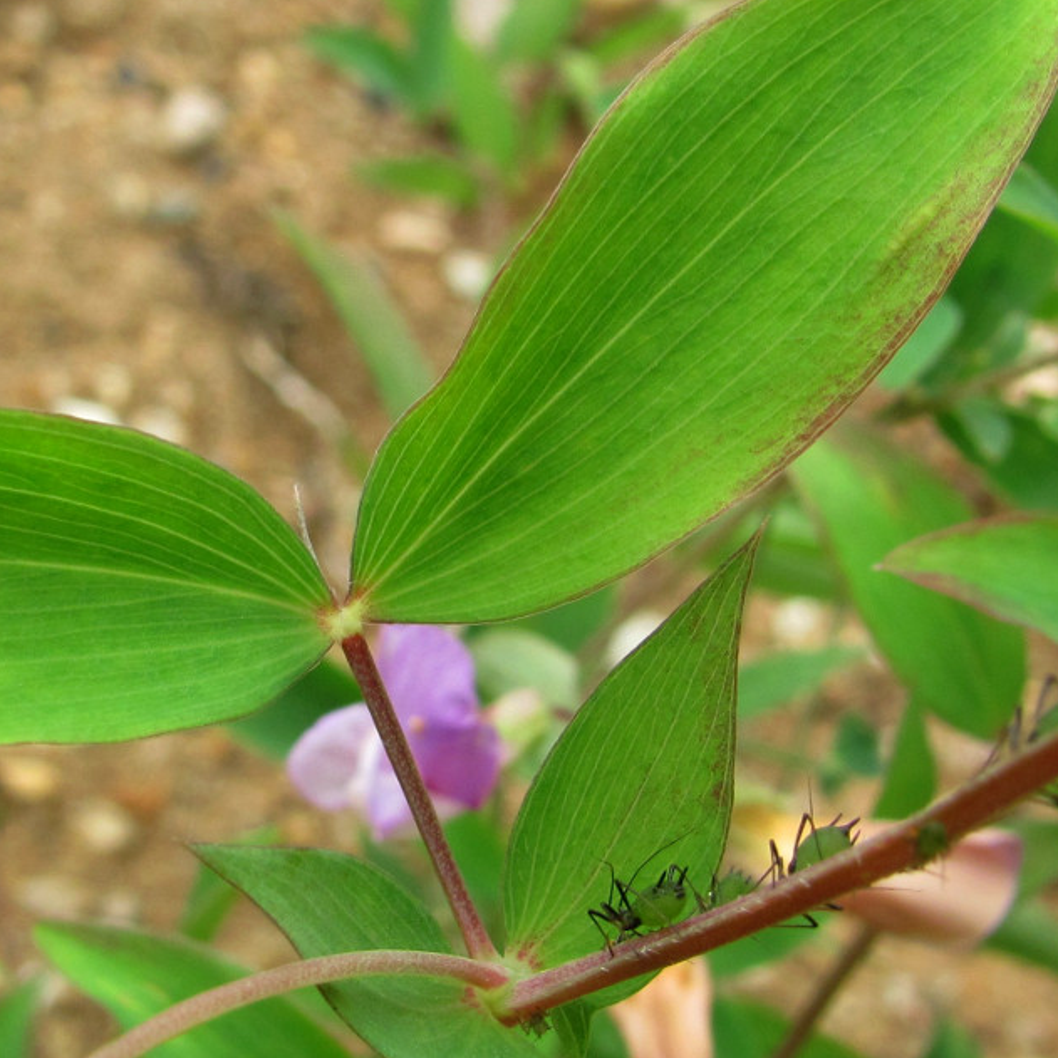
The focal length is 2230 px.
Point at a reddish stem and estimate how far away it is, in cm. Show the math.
Location: (414, 793)
Endpoints: (349, 636), (483, 954)
Size in the image = √((483 - 349)² + (954 - 636)²) = 345 px
Actual size ≈ 1.6 cm
Depth = focal length · actual size / size in the image = 2230 · 1.6 / 345 = 10.3 cm
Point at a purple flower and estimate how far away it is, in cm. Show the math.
Location: (426, 725)
Endpoints: (316, 807), (475, 678)
Size in the image = √((475 - 316)² + (807 - 678)²) = 205 px
Actual size ≈ 1.2 cm
Depth = focal length · actual size / size in the image = 2230 · 1.2 / 205 = 13.1 cm
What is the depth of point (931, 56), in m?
0.099
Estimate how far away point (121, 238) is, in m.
0.304
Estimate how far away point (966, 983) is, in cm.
25.4
